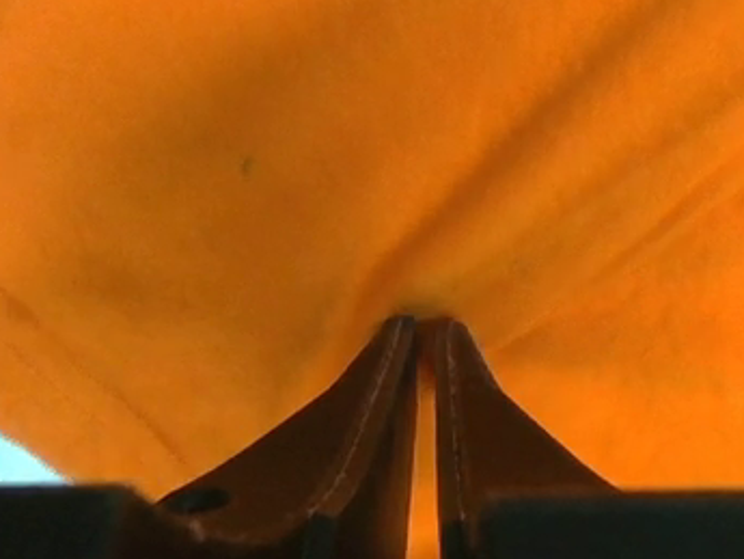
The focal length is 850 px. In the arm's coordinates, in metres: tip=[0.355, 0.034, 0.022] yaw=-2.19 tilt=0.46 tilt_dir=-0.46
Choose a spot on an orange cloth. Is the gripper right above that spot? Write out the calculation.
Orange cloth: pixel (682, 48)
Spot straight below the gripper: (420, 338)
Error right in the image: about 0.040 m
Error up in the image: about 0.052 m
Image right, in the arm's axes = (cos(yaw), sin(yaw)) = (cos(-2.19), sin(-2.19)) = (-0.580, -0.814)
Image up, in the arm's axes = (-sin(yaw), cos(yaw)) = (0.814, -0.580)
Move = error right * image right + error up * image up = 0.040 * (-0.580, -0.814) + 0.052 * (0.814, -0.580) = (0.019, -0.063) m
Goal = tip + move = (0.355, 0.034) + (0.019, -0.063) = (0.374, -0.029) m
Length of the move = sqrt(0.019^2 + (-0.063)^2) = 0.066 m
Lined up (within 0.02 m)? 0.066 >= 0.02, so no
